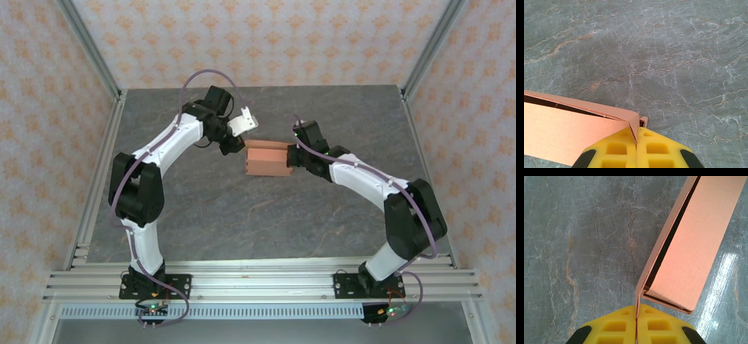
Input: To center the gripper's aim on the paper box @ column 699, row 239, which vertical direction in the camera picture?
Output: up
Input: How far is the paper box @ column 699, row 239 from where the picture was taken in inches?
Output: 4.3
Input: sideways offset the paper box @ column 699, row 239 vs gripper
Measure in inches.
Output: right 2.0
